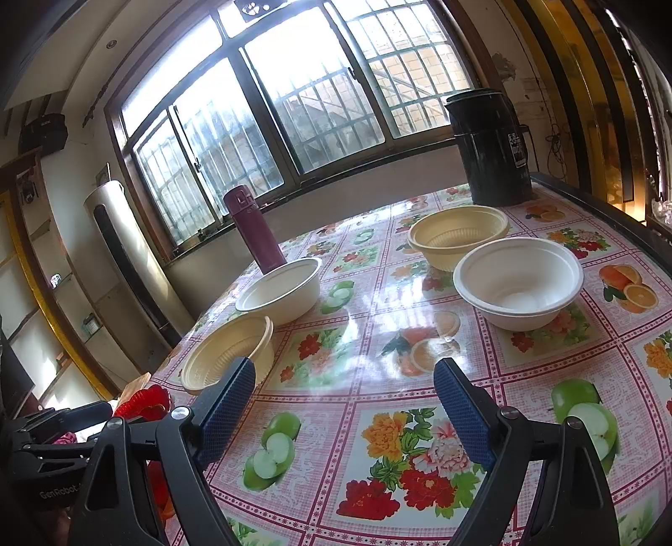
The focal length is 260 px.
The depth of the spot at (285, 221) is 1448 millimeters.
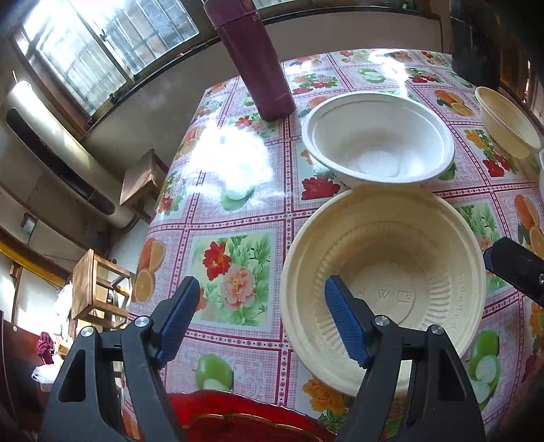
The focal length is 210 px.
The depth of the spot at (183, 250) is 228 millimeters.
